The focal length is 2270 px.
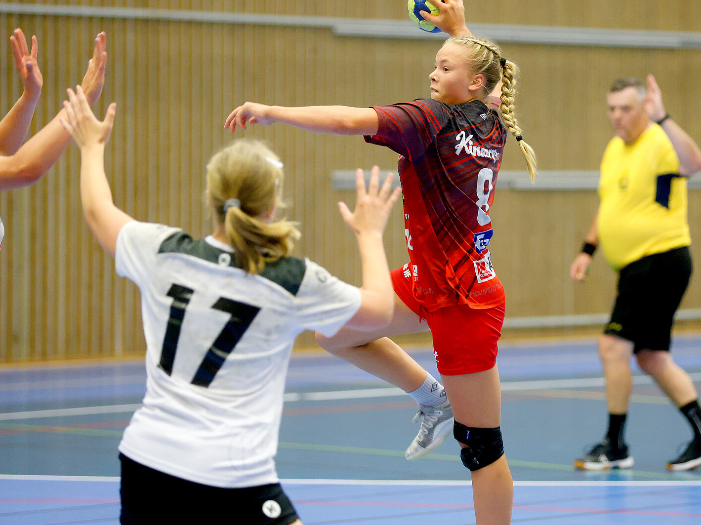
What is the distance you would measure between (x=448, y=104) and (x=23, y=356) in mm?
16526

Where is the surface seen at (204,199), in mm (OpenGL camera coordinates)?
(-363, 158, -5660)

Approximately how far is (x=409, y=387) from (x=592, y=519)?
2.29 metres

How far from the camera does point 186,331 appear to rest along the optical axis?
527 cm

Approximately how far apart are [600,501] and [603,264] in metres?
19.1

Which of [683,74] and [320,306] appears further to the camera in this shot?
[683,74]

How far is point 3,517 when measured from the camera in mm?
10681

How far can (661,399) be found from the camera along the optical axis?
760 inches

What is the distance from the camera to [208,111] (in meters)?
25.3

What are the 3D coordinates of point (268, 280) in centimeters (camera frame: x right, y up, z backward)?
(-19, -4, -530)

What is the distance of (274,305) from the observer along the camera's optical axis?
209 inches

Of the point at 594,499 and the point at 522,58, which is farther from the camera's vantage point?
the point at 522,58

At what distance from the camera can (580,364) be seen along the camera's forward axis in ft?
79.7

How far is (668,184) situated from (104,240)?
26.7ft

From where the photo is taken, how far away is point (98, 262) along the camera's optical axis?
80.2 ft

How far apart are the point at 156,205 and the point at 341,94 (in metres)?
2.94

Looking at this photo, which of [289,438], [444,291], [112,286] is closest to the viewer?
[444,291]

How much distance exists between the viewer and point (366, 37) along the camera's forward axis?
2709 centimetres

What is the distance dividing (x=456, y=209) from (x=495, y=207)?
2112cm

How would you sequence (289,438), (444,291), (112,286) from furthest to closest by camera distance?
(112,286), (289,438), (444,291)

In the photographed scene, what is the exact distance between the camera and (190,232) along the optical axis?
1011 inches

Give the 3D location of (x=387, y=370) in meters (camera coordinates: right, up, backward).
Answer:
(0.14, -0.40, -8.31)
